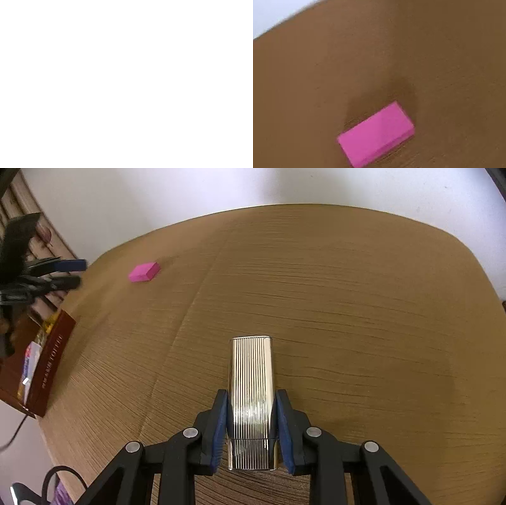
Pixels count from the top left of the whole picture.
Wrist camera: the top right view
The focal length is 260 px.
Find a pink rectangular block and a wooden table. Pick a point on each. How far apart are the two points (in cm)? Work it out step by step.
Pink rectangular block: pixel (375, 135), depth ≈ 22.8 cm
Wooden table: pixel (463, 40), depth ≈ 28.7 cm
Offset across the image ≈ 13.6 cm
Depth offset = 28.7 - 22.8 = 5.9 cm
Distance = sqrt(offset across the image^2 + depth offset^2) = sqrt(13.6^2 + 5.9^2) = 14.8 cm
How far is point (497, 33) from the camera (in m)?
0.289
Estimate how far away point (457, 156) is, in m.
0.224
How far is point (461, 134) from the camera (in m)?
0.233
